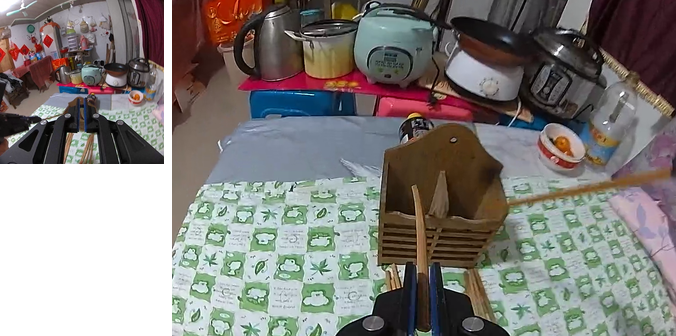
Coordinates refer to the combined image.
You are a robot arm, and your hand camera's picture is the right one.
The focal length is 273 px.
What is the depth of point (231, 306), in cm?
27.8
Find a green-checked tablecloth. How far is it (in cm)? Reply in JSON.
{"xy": [267, 255], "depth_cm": 34.1}
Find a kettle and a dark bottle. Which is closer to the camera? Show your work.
Kettle: at (267, 43), depth ≈ 55.9 cm
Dark bottle: at (415, 127), depth ≈ 48.6 cm
Depths: 48.6 < 55.9
Answer: dark bottle
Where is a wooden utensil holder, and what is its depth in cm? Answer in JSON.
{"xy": [439, 176], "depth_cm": 31.8}
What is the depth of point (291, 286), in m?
0.319
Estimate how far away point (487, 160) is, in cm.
30.7
